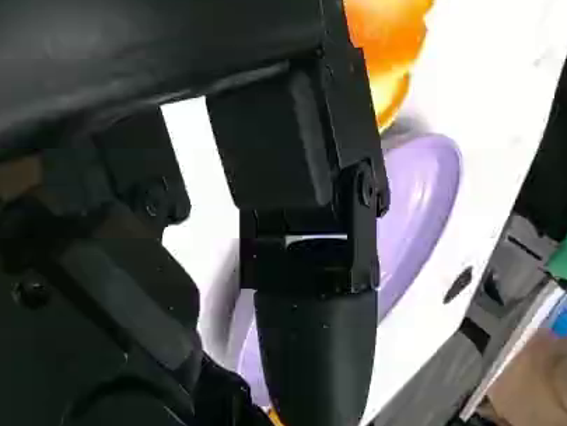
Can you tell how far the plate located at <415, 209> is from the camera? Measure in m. It's about 0.380 m away.
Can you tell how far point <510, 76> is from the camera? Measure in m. It's about 0.404 m away.
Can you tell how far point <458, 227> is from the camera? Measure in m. It's about 0.532 m away.
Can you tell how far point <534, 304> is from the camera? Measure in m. It's about 1.022 m away.
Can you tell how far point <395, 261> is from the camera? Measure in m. It's about 0.408 m away.
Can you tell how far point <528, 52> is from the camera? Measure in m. It's about 0.402 m away.
